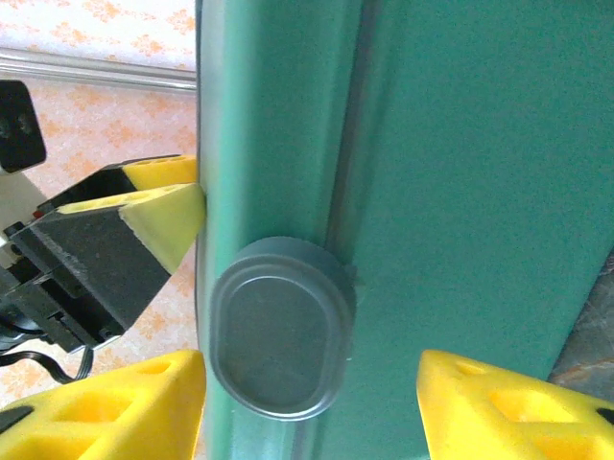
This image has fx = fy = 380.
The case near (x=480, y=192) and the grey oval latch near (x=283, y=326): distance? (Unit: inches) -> approx. 2.8 in
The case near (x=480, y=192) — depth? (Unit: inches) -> approx. 4.4 in
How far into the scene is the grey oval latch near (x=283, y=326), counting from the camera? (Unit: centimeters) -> approx. 8.7 cm
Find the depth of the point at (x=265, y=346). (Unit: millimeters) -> approx. 90 mm
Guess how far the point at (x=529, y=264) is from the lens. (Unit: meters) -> approx. 0.131 m
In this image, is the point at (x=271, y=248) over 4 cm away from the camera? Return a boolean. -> true
